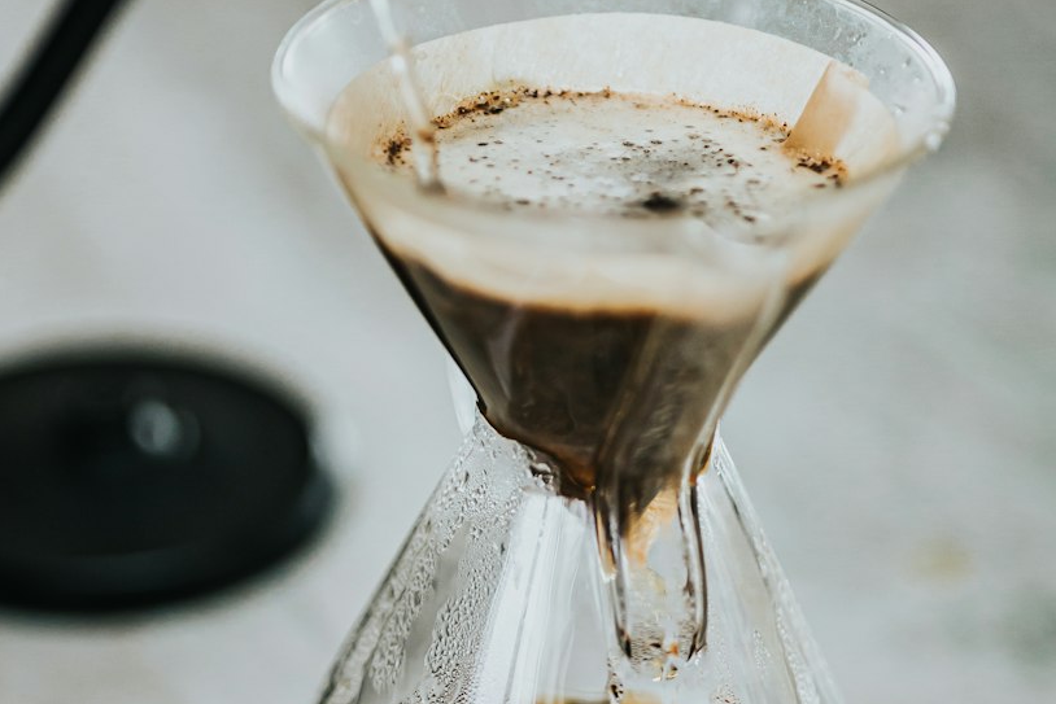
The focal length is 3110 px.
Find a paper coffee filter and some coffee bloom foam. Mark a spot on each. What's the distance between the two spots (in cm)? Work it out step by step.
Paper coffee filter: at (616, 66), depth: about 62.8 cm
Coffee bloom foam: at (620, 162), depth: about 60.2 cm
Difference across the image: about 2.1 cm
Depth difference = 62.8 - 60.2 = 2.6 cm
Straight-line distance = sqrt(difference across the image^2 + depth difference^2) = sqrt(2.1^2 + 2.6^2) = 3.3 cm
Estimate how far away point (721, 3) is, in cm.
62.3
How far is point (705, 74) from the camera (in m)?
0.62
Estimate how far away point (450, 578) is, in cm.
62.8
